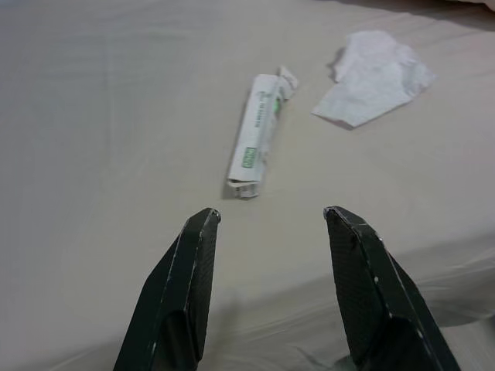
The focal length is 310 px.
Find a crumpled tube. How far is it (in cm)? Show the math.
Pixel: (260, 134)
Edges: (240, 125), (272, 136)
Size in pixels = √((272 - 240)² + (136 - 125)²) = 34 px
Physical size ≈ 3.3 cm
Depth = focal length · physical size / size in pixels = 310 · 3.3 / 34 = 30.1 cm
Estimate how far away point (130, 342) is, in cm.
6.1
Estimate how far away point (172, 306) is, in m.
0.067
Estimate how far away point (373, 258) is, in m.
0.077
